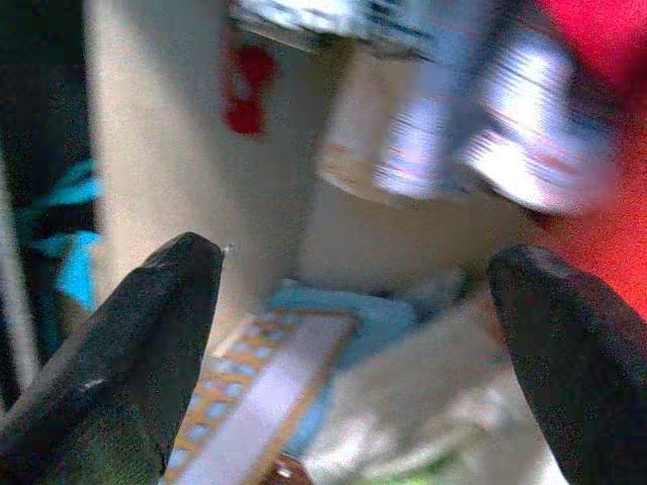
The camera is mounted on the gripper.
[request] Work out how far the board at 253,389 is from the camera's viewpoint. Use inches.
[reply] 20.8 in, roughly.
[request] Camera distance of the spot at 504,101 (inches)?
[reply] That's 4.5 in.
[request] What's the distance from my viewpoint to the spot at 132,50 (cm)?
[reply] Maybe 36.0 cm.
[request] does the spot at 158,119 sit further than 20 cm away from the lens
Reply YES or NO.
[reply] YES
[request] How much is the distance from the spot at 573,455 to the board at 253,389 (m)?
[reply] Estimated: 0.506 m.
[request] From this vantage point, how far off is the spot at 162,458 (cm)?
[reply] Roughly 6.9 cm from the viewpoint.
